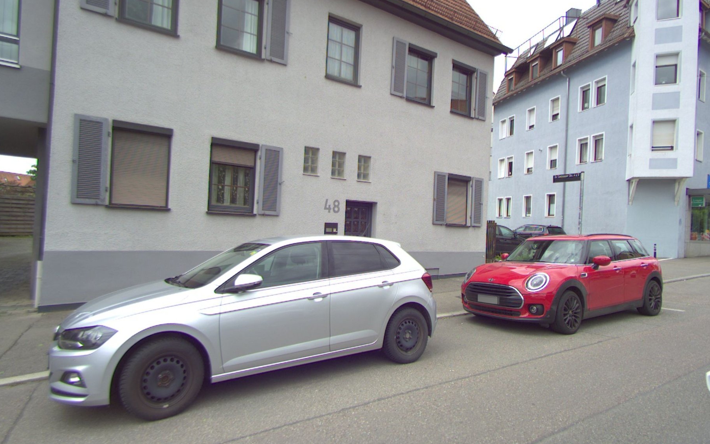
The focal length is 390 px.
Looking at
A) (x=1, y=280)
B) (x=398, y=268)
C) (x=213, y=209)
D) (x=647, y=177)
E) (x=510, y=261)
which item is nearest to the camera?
(x=398, y=268)

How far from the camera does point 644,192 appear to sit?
788 inches

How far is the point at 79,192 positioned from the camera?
6.35 meters

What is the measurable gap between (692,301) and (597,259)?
13.3 feet

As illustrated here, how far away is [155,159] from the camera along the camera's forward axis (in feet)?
23.2

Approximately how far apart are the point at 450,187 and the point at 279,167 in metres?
5.36

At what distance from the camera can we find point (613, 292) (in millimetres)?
6516

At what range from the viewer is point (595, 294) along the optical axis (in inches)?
243

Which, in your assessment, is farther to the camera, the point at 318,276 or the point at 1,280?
the point at 1,280

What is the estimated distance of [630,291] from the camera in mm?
6864

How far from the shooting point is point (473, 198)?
37.9ft

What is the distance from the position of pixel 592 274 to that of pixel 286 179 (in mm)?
5949

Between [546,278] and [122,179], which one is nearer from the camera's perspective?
[546,278]

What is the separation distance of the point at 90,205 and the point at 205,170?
1992 millimetres

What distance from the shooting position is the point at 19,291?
7.36 meters

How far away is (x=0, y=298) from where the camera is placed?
22.2 ft

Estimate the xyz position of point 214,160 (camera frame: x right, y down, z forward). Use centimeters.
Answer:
(-282, -118, 768)

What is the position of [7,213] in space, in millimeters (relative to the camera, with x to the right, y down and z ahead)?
(-16209, -385, 17805)

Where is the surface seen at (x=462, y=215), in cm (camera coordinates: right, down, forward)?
(323, -20, 1158)

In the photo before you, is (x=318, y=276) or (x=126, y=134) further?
(x=126, y=134)

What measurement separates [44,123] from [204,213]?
9.40 ft

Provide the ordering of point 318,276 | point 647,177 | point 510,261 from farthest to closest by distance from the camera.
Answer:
point 647,177 → point 510,261 → point 318,276

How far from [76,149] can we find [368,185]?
5901 millimetres
